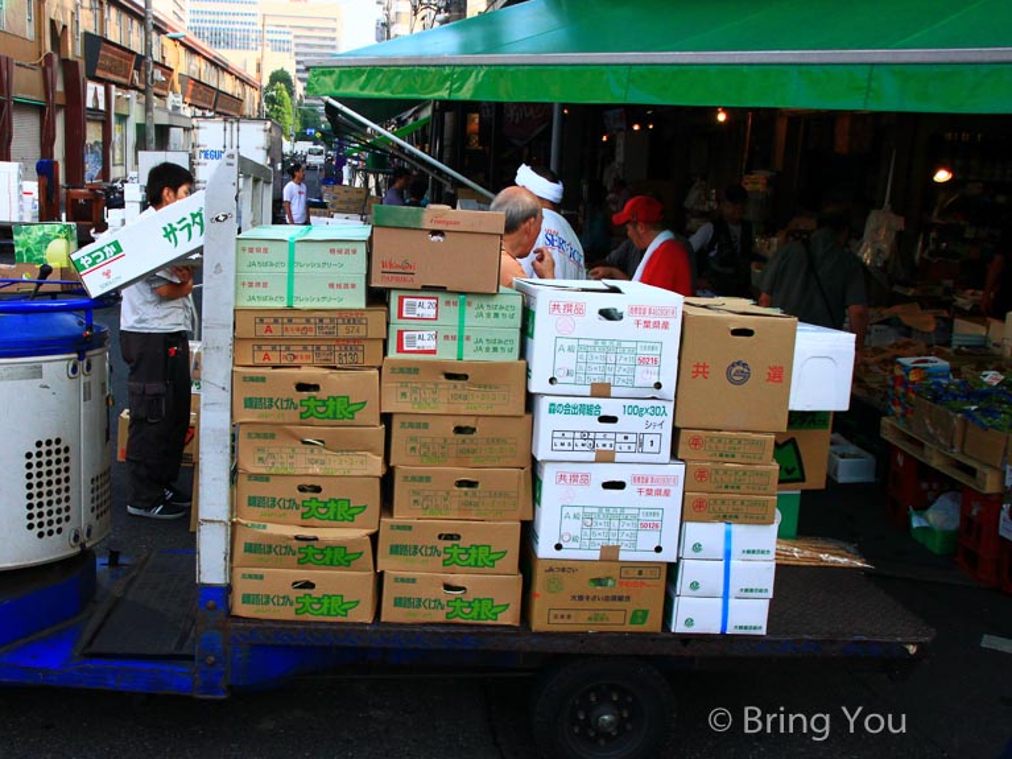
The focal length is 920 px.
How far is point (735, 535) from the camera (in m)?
3.123
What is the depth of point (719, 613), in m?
3.117
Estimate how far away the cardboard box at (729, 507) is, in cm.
312.1
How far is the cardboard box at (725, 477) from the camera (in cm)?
312.3
